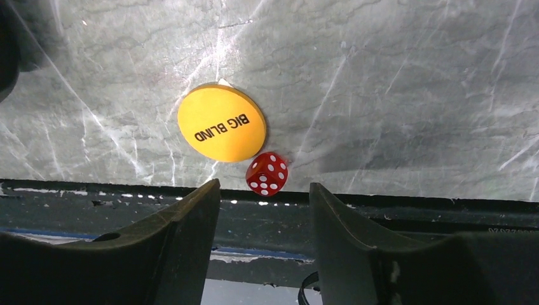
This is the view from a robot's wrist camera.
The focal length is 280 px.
**From this vantage point, how far off is the yellow disc located at [221, 122]?**
Somewhere near 14.5 cm.

**I'm curious how wide the yellow disc located at [221, 122] is.**
roughly 4.8 cm

